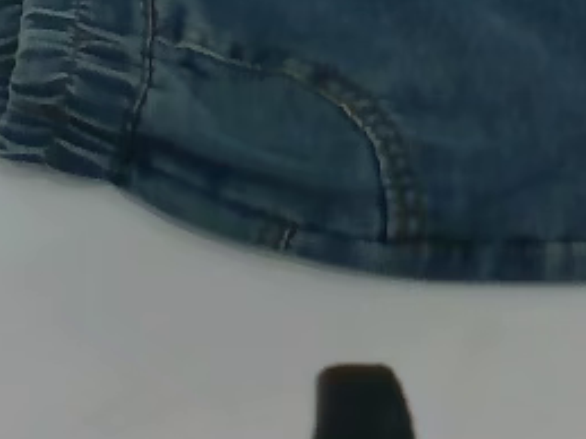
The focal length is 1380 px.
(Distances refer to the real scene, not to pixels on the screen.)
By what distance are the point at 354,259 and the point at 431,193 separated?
3.3 cm

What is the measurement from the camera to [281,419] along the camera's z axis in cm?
40.9

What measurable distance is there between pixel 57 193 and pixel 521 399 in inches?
6.19

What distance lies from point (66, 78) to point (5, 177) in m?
0.042

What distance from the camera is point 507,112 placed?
44.7 cm

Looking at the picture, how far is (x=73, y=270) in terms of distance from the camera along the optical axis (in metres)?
0.429

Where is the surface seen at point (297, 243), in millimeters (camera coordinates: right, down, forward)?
(1, 7, 428)

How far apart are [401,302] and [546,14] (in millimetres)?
110

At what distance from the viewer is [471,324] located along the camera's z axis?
428 millimetres

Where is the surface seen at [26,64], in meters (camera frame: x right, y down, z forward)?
(-0.083, -0.048, 0.425)

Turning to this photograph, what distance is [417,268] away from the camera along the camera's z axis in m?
0.430

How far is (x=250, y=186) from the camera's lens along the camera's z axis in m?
0.432

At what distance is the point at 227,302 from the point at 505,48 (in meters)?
0.124

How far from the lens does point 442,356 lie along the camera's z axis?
422 mm

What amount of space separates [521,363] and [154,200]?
4.80 inches

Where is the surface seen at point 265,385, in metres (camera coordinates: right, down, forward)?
(-0.008, 0.049, 0.414)

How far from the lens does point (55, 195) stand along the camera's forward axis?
442 millimetres

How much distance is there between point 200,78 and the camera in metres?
0.439
